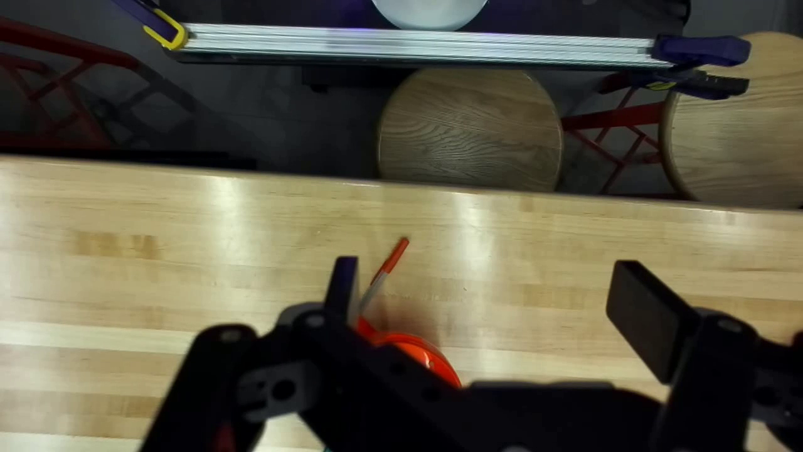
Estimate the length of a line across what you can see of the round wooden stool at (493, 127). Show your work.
Actual span ≈ 31.5 cm
Opposite edges: (382, 119), (560, 133)
Span in pixels = √((560 - 382)² + (133 - 119)²) = 179 px
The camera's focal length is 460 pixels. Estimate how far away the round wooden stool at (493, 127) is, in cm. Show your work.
Distance from the camera = focal length · actual span / span in pixels = 460 · 31.5 / 179 = 80.9 cm
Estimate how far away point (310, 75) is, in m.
1.361
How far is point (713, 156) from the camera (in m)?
0.817
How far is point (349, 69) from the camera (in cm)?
136.8
